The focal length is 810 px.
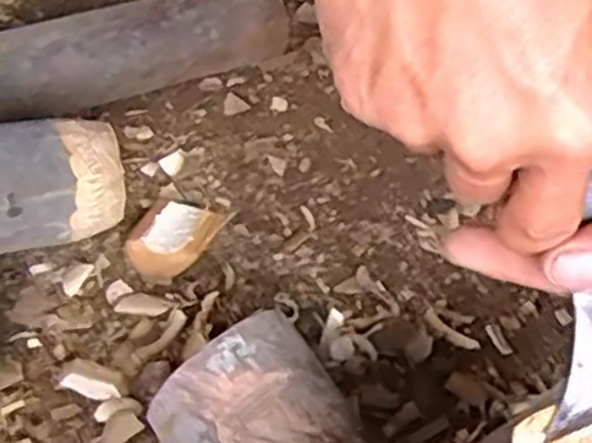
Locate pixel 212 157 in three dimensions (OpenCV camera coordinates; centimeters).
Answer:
(-5.2, -4.0, 50.1)

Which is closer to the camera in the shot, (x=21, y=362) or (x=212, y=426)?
(x=212, y=426)

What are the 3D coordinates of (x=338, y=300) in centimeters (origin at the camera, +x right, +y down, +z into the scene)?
(2.1, 4.1, 44.4)

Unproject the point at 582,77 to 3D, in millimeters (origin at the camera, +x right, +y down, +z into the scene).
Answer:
(76, -38, 219)

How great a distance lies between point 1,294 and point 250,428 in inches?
6.36

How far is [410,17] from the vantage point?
21.9 cm

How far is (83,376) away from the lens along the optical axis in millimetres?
391

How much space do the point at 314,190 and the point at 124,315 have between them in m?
0.14

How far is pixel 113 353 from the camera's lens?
40.6 cm

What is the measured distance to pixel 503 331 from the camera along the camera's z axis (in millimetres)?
448

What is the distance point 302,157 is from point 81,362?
193mm

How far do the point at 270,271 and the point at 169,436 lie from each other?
12.8 cm

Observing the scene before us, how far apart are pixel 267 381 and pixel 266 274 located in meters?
0.11

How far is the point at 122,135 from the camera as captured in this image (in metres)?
0.51

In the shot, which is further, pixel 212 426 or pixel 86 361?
pixel 86 361

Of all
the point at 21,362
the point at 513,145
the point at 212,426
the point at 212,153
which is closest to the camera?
the point at 513,145

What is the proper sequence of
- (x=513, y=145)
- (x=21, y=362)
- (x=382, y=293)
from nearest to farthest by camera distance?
(x=513, y=145) → (x=21, y=362) → (x=382, y=293)

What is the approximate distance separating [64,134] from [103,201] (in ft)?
0.12

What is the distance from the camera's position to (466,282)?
467 mm

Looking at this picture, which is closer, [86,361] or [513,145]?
[513,145]

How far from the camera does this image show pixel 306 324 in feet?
1.41

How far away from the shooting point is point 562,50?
21.6cm

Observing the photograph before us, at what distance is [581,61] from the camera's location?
21.8cm
